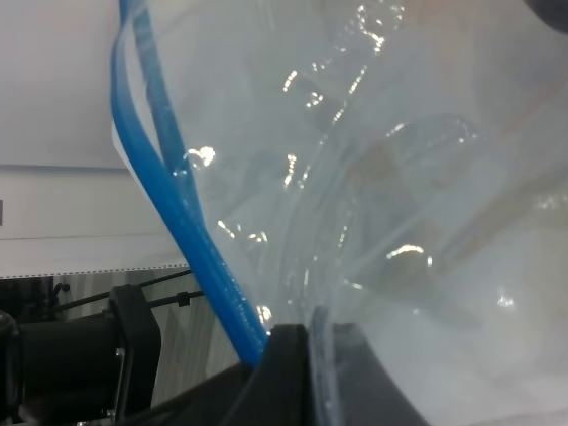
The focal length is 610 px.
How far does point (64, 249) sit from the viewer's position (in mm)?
1462

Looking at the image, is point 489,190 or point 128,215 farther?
point 128,215

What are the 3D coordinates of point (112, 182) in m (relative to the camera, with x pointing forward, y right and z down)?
(1.417, -0.396, -0.071)

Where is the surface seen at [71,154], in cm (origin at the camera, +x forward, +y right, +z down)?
(93.9, -32.4, -8.8)

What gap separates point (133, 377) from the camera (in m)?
0.586

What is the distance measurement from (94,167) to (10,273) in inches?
24.91

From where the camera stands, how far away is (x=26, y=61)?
2.737ft

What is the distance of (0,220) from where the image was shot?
54.63 inches

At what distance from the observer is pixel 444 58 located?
29.4 centimetres

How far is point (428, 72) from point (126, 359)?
16.25 inches

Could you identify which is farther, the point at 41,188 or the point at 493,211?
the point at 41,188

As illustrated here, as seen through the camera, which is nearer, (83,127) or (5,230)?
(83,127)

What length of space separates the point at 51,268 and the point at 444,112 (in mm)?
1351

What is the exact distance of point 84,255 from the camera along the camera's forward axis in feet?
4.872

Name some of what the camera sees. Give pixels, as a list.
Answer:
- strip (176, 211)

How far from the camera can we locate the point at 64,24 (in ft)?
2.696

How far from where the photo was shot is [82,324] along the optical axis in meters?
0.585

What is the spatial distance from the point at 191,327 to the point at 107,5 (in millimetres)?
1772
